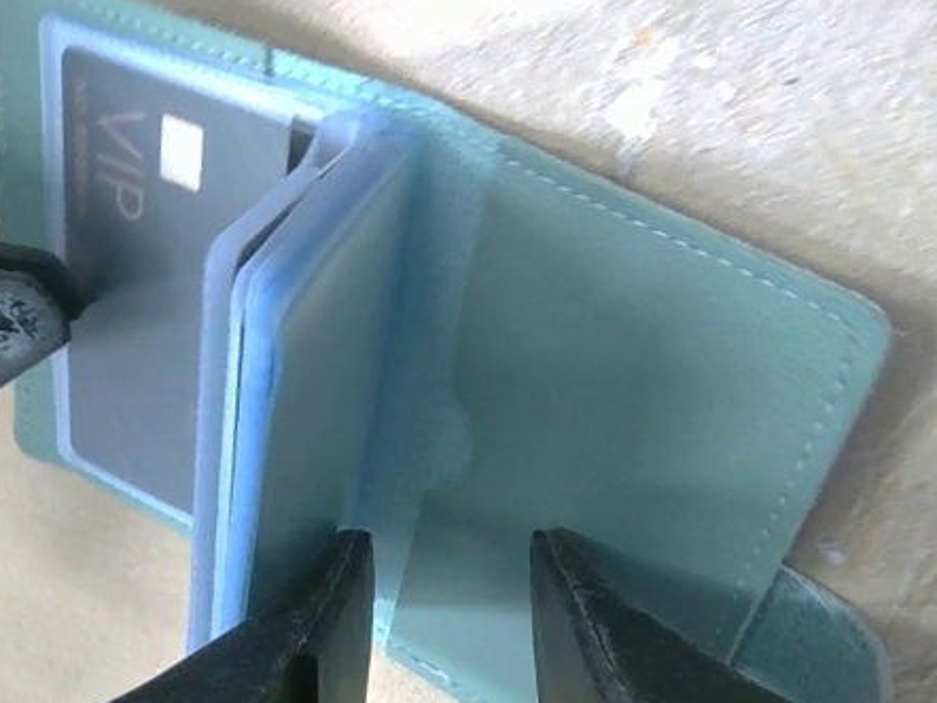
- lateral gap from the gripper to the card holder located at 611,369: Right: 2 centimetres
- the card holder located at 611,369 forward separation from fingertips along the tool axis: 1 centimetre
